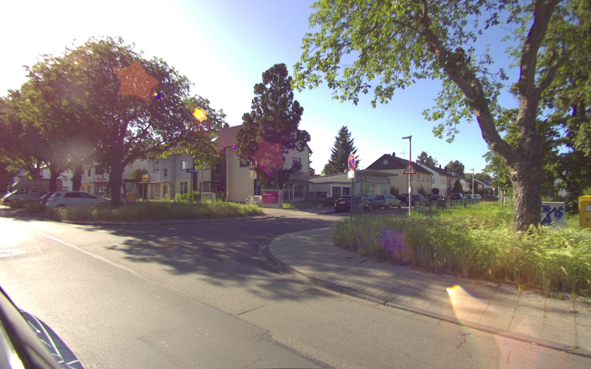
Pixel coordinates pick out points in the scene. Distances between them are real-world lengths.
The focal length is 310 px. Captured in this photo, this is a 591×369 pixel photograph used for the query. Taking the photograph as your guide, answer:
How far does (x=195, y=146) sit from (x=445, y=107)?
16.9m

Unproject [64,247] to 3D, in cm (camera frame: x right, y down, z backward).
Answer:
(-615, 168, -834)

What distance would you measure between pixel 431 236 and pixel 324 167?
2271 inches

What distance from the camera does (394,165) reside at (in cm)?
6184

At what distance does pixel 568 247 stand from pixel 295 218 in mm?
14857

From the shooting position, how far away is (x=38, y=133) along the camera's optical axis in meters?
23.9

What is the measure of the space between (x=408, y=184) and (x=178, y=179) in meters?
43.3

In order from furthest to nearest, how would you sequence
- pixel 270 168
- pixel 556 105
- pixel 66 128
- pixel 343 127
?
pixel 343 127 → pixel 270 168 → pixel 66 128 → pixel 556 105

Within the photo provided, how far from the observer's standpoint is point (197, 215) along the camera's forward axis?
55.6 ft

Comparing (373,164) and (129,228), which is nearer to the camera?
(129,228)

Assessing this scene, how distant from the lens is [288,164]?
119 feet

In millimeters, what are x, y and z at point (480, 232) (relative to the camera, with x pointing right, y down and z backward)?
(3664, 925, -5940)

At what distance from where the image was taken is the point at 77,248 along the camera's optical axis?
8172mm

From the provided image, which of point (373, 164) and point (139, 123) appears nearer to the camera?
point (139, 123)

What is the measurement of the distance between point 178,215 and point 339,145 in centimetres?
4561

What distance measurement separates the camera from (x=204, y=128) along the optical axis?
69.2 feet

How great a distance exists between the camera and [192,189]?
39.9m

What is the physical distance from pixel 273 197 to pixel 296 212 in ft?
11.8

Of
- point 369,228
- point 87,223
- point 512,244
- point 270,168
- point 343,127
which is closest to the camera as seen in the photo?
point 512,244

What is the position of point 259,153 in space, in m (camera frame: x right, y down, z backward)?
(-2.87, -2.62, -28.15)

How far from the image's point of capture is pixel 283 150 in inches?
1227

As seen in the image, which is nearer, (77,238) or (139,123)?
(77,238)

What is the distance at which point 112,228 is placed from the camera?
13.9 m
